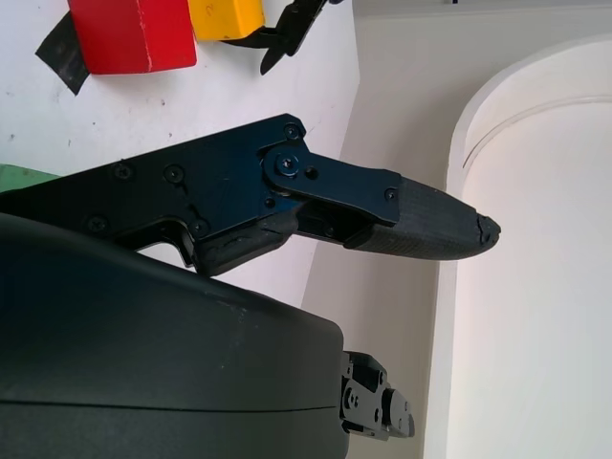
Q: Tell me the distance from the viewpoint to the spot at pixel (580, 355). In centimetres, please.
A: 53.9
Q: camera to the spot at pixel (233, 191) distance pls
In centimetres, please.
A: 8.1
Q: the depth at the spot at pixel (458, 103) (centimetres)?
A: 79.7
